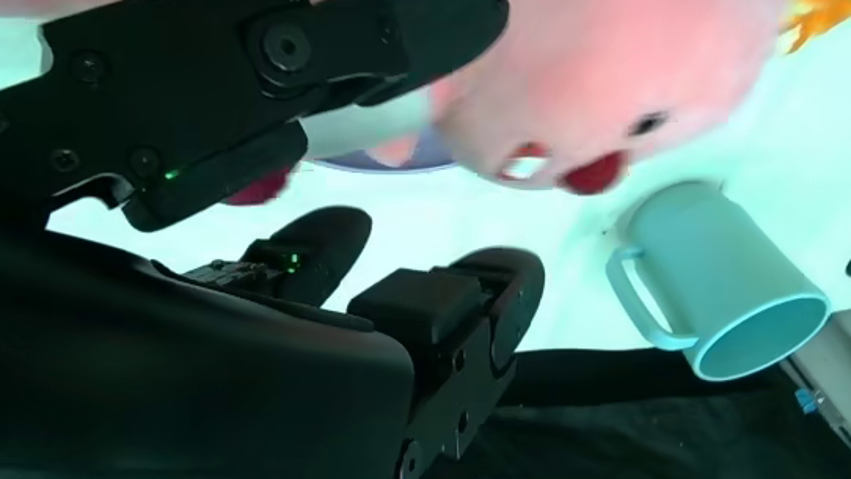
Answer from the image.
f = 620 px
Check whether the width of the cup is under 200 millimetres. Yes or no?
Yes.

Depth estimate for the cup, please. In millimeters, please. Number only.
305

